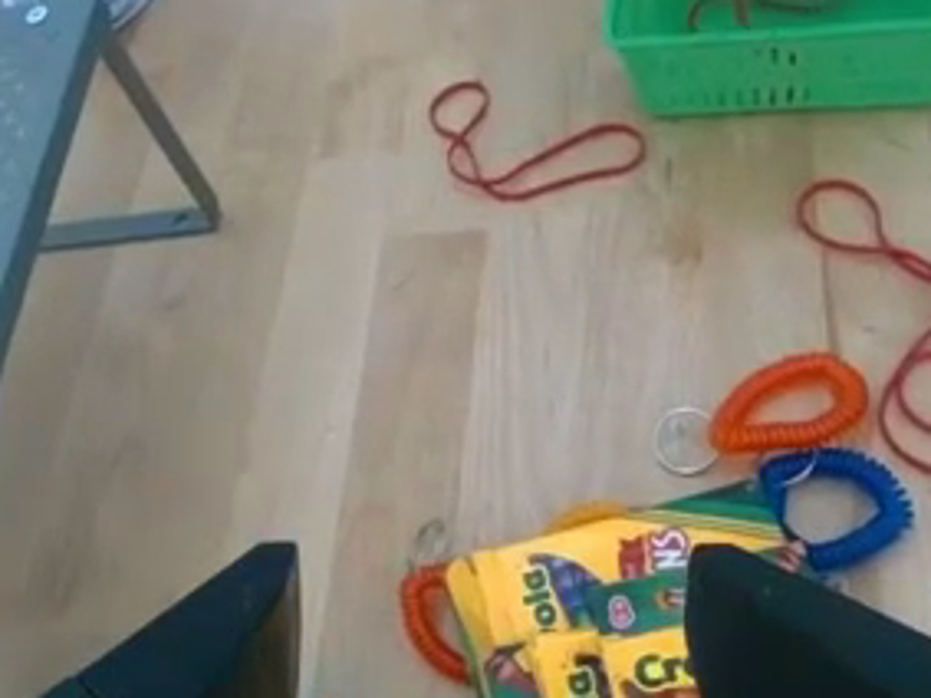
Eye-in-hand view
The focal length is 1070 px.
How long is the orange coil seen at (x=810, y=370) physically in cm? 5.2 cm
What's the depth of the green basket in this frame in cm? 42.4 cm
